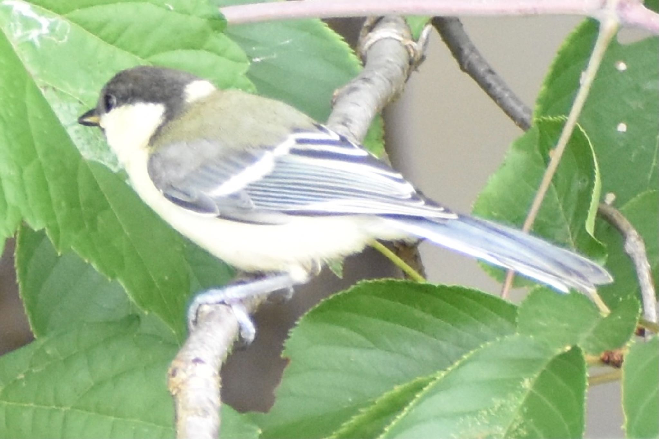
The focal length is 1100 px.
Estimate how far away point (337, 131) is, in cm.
26.1
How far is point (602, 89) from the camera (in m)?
0.27
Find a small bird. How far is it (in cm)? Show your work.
Position in the image: (284, 188)
Opposite edges: (78, 121), (608, 279)
Apparent span = sqrt((608 - 78)^2 + (279 - 121)^2) = 553 px
Actual span ≈ 13.2 cm
Depth = focal length * actual span / apparent span = 1100 * 13.2 / 553 = 26.3 cm
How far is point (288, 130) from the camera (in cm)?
26.6
